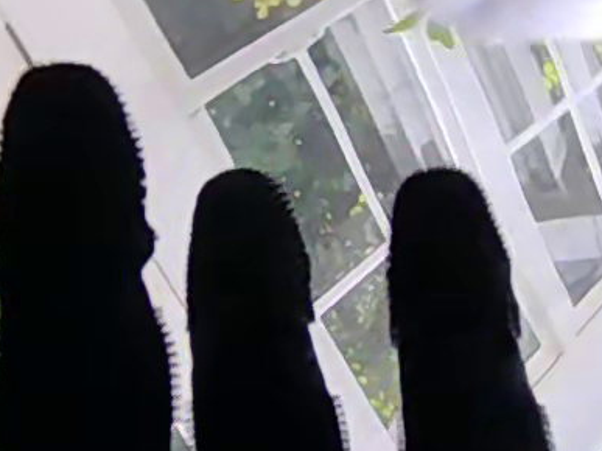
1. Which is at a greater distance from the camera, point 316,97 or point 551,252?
Point 551,252.
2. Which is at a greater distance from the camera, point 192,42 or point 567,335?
Point 567,335.
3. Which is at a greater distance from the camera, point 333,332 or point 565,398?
Point 565,398.
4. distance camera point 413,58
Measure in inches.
26.7 inches.
